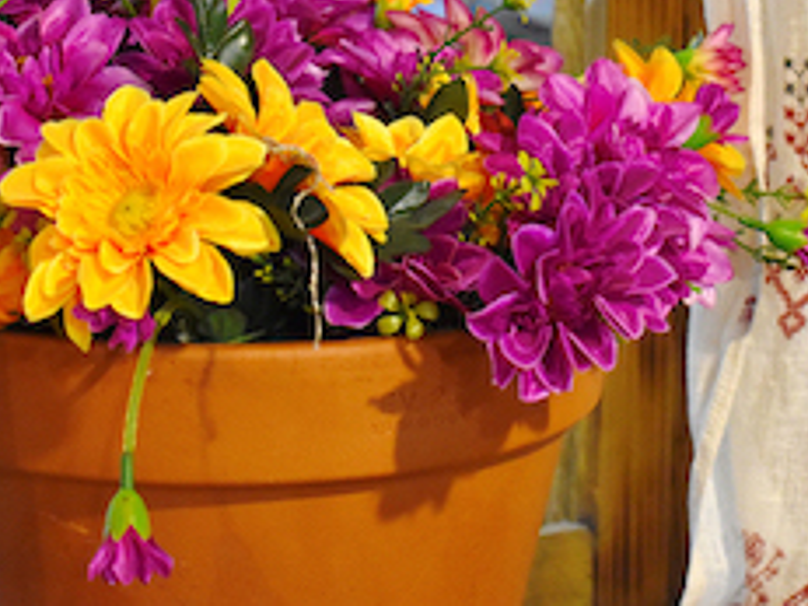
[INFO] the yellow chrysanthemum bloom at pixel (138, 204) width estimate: 88 millimeters.
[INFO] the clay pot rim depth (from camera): 931 millimeters.
